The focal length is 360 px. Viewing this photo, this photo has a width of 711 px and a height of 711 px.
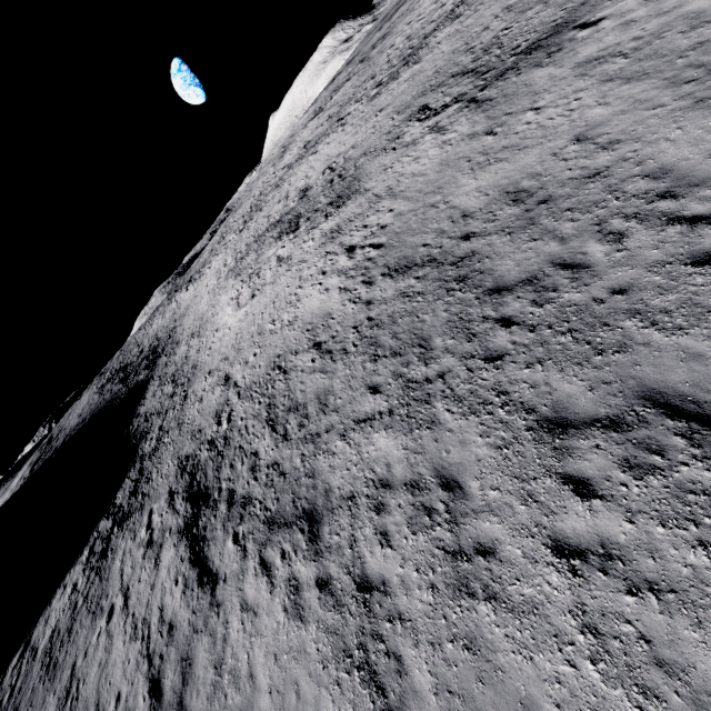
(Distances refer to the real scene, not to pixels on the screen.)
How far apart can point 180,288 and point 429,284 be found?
66.9 metres

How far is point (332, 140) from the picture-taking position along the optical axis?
3462 centimetres

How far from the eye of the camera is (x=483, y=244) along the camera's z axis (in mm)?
10820

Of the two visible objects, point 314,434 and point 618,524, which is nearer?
point 618,524

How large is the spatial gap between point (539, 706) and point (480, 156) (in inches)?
606

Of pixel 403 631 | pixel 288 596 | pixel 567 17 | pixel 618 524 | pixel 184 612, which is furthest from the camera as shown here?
pixel 567 17

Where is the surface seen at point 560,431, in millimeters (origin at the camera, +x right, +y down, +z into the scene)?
(3817, 1417, 6621)

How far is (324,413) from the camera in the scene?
38.6ft

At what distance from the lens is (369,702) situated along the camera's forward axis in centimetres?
634

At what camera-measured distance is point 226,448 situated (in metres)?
15.4

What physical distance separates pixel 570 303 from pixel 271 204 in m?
40.3

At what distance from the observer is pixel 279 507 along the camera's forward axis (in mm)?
10836

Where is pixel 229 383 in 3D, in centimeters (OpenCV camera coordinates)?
(-694, 156, 1956)

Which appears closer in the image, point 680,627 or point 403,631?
point 680,627

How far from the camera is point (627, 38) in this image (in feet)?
37.5

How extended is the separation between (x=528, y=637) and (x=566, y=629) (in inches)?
22.6

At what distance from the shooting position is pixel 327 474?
10.2m

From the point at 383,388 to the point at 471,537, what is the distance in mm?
4698

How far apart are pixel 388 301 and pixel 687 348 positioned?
8188 mm

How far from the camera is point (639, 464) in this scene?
5.60 meters

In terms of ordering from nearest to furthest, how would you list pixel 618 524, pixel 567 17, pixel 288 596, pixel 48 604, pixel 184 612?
1. pixel 618 524
2. pixel 288 596
3. pixel 184 612
4. pixel 567 17
5. pixel 48 604

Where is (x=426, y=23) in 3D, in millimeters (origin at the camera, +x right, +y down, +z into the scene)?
(6400, -30083, 32250)
